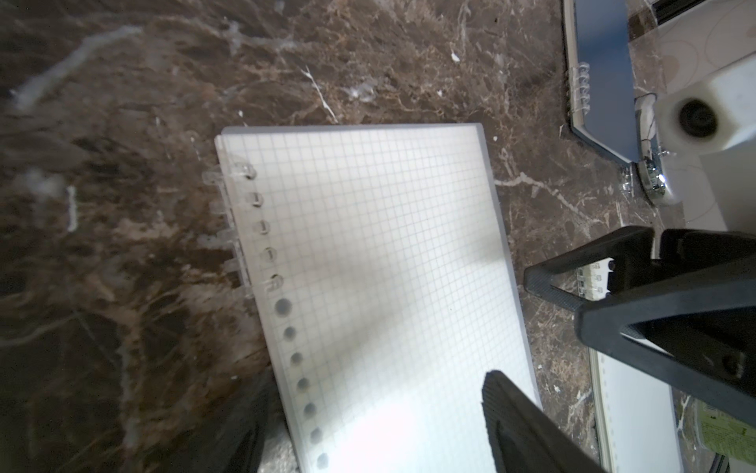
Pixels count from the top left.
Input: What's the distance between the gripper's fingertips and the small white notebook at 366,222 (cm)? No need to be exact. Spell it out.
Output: six centimetres
